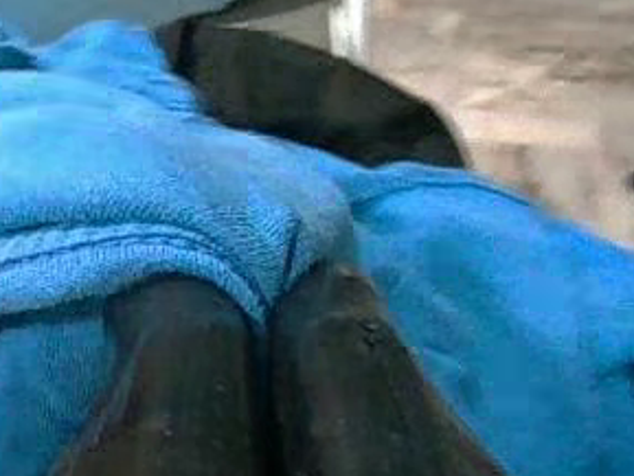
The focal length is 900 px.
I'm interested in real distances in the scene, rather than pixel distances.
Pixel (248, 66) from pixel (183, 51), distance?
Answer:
0.030 metres.
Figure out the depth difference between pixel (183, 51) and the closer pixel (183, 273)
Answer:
0.297 metres.
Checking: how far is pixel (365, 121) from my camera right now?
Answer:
0.340 metres.
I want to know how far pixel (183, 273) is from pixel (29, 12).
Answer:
0.356 metres.
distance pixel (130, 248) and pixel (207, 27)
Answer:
0.326 metres.
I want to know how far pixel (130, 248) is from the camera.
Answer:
0.086 metres.
